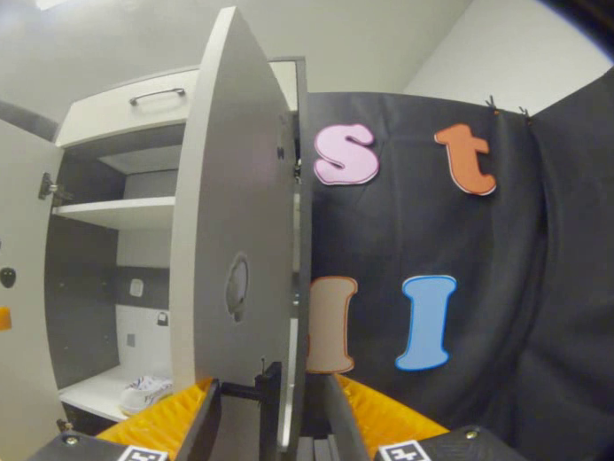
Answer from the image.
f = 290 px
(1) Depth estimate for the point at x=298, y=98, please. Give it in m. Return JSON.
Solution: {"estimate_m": 0.419}
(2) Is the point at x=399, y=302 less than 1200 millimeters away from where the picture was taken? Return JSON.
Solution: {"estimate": true}
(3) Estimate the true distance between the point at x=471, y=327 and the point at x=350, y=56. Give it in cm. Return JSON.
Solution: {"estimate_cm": 195.7}
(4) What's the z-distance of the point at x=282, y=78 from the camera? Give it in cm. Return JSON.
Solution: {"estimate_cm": 43.4}
